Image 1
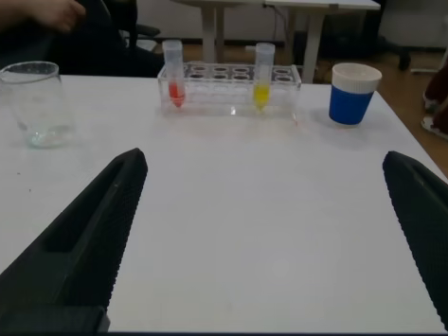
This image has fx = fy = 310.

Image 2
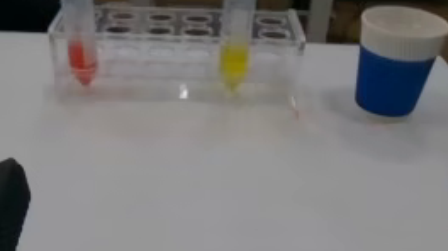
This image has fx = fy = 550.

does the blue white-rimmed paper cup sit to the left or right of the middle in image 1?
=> Right
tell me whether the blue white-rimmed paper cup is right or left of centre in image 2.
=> Right
